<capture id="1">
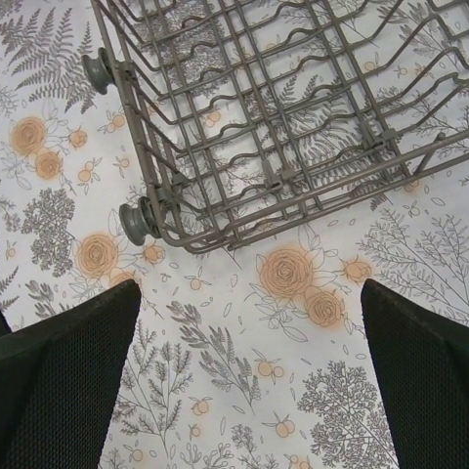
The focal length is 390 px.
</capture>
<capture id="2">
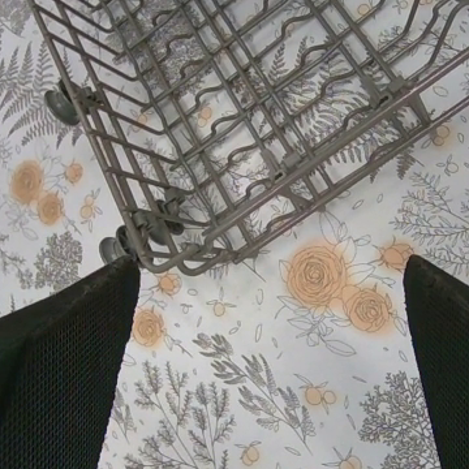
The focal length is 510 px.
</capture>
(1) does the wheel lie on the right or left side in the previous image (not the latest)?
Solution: left
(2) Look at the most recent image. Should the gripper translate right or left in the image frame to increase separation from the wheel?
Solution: right
